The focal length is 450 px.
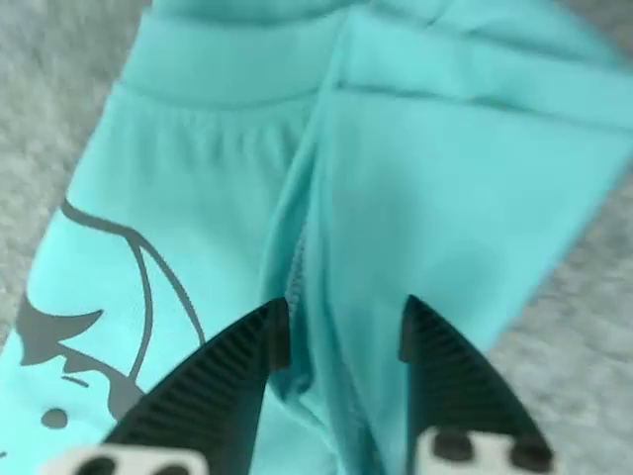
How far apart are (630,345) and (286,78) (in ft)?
0.436

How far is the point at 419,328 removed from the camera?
0.110 metres

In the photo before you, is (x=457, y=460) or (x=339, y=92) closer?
(x=457, y=460)

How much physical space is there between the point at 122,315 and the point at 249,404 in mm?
71

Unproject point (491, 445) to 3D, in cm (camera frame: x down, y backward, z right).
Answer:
(3.6, -7.6, 3.1)

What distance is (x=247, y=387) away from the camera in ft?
0.330

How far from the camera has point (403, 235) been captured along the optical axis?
0.130 m

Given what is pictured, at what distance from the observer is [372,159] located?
12.4 cm

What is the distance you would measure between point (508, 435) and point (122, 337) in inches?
4.90

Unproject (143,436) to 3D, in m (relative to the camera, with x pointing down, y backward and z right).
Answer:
(0.037, -0.083, -0.030)

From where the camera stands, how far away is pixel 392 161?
12.4cm

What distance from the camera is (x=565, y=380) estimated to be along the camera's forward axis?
146mm

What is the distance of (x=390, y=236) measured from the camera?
0.430 feet

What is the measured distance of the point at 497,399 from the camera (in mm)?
86

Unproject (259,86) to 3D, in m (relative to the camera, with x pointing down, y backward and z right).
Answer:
(-0.040, -0.124, -0.013)

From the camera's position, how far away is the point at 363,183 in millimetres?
127

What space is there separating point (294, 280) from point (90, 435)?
0.104 m

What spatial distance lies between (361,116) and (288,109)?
2.1 cm

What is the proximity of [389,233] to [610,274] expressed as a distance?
6.6 centimetres

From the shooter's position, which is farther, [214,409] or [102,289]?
[102,289]
